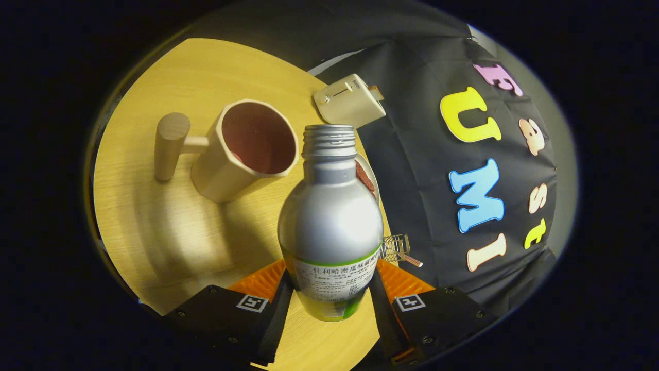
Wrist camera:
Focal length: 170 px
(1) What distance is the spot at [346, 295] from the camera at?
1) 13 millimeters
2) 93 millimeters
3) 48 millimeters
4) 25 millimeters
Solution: 2) 93 millimeters
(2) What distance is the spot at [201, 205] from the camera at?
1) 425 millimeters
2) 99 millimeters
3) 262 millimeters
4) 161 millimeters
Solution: 4) 161 millimeters
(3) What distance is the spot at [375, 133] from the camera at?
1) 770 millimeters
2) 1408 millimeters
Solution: 1) 770 millimeters
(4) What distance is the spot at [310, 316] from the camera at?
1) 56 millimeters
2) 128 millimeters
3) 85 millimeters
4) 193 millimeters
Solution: 4) 193 millimeters
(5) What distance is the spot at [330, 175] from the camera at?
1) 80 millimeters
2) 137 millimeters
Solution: 1) 80 millimeters
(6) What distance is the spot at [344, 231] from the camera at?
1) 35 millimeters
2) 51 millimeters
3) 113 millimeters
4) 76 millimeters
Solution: 4) 76 millimeters
